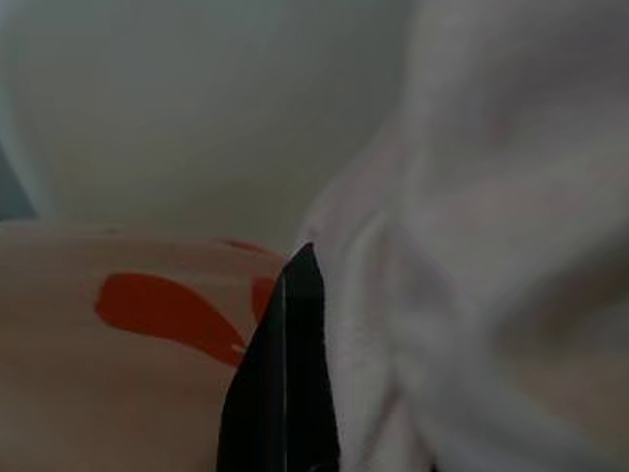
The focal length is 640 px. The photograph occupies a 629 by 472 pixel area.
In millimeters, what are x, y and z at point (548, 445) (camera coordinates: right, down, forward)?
(23, 21, 67)

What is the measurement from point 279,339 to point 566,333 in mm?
35

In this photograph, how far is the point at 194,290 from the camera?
179mm

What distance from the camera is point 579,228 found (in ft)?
0.219

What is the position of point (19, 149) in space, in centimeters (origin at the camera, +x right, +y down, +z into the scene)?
(-20.0, -5.8, 42.2)

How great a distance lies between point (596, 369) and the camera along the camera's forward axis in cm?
6.7

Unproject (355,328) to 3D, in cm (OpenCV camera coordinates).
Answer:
(0.5, 1.0, 7.3)

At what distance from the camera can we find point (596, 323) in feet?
0.222

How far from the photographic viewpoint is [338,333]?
74mm

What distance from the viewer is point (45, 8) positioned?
1.357 ft

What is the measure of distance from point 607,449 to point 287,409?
0.113 ft

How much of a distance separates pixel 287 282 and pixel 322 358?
0.044ft

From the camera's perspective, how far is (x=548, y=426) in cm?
6.7

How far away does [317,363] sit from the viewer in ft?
0.274

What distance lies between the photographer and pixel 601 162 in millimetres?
68
